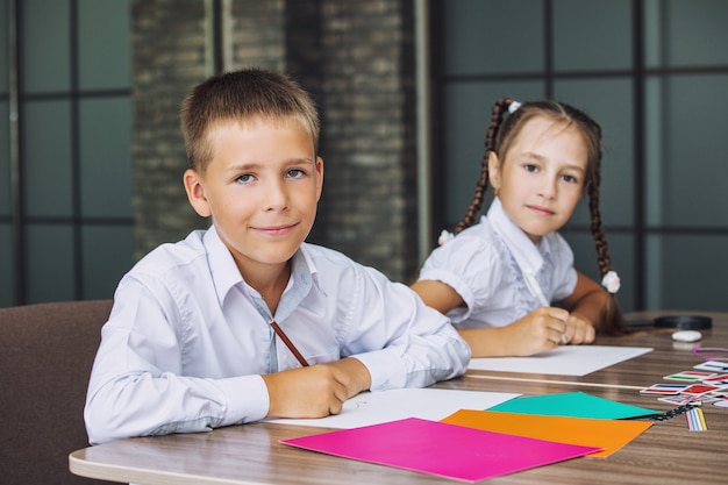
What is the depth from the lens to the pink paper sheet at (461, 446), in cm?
148.4
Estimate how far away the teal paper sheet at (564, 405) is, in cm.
166.1
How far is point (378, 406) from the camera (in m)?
1.694
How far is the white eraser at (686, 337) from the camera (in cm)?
220.7
